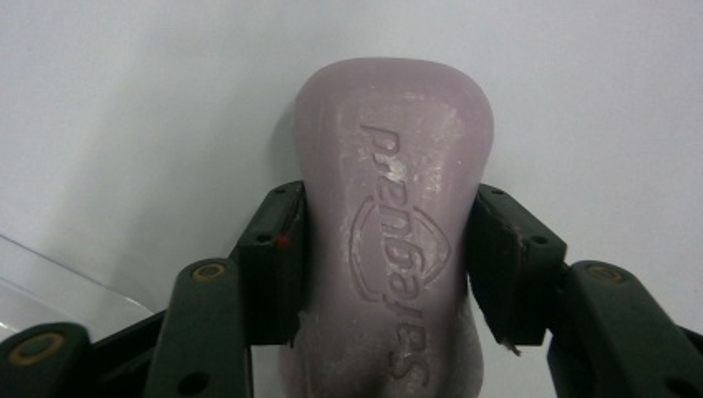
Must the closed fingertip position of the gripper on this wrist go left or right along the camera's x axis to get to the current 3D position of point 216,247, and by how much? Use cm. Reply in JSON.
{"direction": "left", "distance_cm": 5.2}

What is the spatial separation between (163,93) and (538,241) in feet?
0.371

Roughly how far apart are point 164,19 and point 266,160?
0.058 meters

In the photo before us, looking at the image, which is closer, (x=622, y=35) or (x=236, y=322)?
(x=236, y=322)

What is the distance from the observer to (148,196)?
0.112 meters

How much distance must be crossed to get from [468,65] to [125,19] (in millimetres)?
113

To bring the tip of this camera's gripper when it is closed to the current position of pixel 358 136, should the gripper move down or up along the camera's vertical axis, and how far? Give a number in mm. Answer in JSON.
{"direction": "up", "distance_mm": 19}

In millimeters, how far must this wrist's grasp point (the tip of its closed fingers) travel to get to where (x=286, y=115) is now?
45

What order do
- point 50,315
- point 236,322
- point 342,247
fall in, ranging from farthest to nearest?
point 50,315 > point 342,247 > point 236,322

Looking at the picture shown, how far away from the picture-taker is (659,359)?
0.047 metres

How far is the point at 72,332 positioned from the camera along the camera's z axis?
0.173ft

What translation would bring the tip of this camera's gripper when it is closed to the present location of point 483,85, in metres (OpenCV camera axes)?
(0.032, -0.043, 0.003)

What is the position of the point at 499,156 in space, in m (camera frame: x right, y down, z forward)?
(0.048, -0.013, 0.115)

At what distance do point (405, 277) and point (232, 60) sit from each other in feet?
0.288

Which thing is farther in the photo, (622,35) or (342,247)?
(622,35)

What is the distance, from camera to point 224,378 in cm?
4.5

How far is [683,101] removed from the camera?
11.5cm

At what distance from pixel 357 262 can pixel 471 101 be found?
4.3 centimetres

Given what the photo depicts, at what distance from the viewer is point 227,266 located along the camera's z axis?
66mm

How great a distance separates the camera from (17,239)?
0.110 meters

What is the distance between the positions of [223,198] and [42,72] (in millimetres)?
71

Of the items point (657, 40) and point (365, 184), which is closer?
point (365, 184)

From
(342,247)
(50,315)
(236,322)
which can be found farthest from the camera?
(50,315)

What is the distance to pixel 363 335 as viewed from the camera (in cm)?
7.2

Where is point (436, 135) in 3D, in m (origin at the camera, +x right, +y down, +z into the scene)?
(0.018, -0.013, 0.075)

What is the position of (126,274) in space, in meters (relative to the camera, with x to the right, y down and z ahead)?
(-0.069, 0.024, 0.111)

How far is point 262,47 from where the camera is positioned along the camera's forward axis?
115 millimetres
